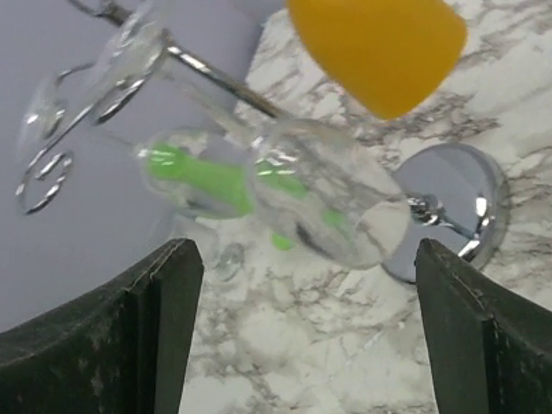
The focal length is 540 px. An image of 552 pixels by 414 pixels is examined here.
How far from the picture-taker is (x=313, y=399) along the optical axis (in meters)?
0.550

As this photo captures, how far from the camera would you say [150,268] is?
0.121m

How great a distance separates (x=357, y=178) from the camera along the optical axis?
289 mm

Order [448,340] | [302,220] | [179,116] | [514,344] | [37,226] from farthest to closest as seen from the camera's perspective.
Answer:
[179,116] > [37,226] > [302,220] > [448,340] > [514,344]

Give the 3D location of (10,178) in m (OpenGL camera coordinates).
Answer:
(-0.377, 0.042, -0.802)

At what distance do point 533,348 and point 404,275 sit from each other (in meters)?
0.436

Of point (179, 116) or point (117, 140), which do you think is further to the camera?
point (179, 116)

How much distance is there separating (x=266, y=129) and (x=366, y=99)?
73mm

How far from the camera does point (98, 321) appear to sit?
0.093 meters

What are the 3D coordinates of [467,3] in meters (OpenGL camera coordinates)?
(0.220, 0.234, -0.592)

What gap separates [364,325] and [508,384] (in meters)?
0.474

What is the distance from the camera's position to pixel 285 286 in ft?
2.151

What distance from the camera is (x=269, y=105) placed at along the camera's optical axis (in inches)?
13.79

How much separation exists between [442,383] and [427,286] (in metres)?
0.024

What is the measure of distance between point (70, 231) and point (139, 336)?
0.794 meters

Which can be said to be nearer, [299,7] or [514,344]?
[514,344]

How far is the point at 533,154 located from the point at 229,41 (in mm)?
713

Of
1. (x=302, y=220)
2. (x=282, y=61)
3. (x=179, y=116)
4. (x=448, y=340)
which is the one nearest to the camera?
(x=448, y=340)

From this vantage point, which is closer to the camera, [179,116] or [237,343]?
[237,343]

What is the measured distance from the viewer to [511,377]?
71mm

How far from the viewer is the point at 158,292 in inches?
4.54

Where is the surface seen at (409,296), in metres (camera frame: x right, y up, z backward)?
(0.126, -0.084, -0.502)

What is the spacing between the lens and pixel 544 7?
0.500 meters
